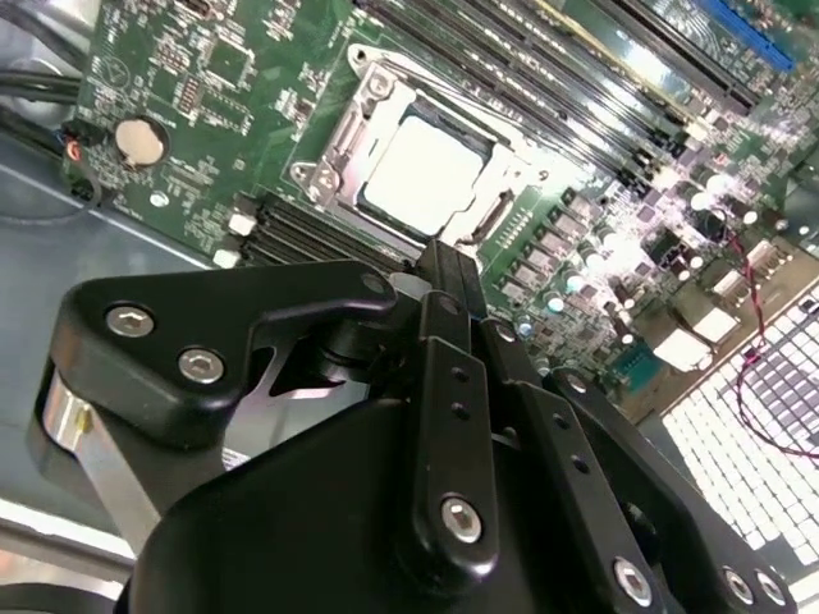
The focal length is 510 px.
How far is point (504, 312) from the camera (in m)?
0.267
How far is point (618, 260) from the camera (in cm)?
24.9
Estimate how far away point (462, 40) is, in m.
0.198
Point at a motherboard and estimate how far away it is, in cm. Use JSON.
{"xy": [607, 150], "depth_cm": 21.9}
